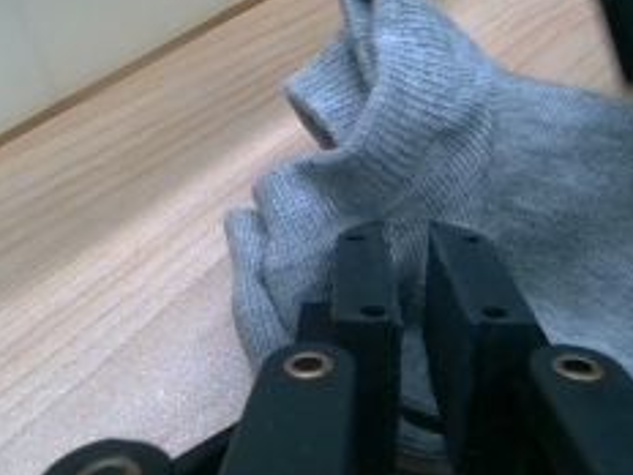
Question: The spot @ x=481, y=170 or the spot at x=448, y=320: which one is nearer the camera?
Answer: The spot at x=448, y=320.

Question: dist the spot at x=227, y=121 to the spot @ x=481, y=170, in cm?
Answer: About 7.8 centimetres.

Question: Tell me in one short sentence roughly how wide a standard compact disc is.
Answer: A standard compact disc is about 12 centimetres across.

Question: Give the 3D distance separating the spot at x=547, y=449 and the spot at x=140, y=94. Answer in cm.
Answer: About 13.8 centimetres.

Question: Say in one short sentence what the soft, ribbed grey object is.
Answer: It is a piece of grey knitted fabric, possibly a garment.

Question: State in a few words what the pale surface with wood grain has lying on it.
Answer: A grey knitted cloth

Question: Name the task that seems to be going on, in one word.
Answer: Grasping

